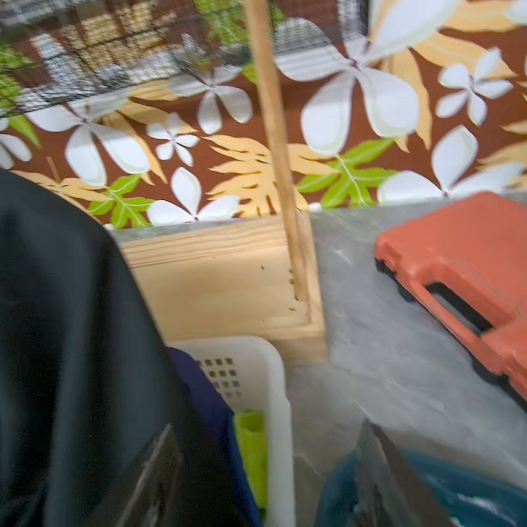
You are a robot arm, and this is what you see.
distance gripper fingertips→the white basket located at (277, 387)?
[A] 4 in [B] 12 in [C] 7 in
C
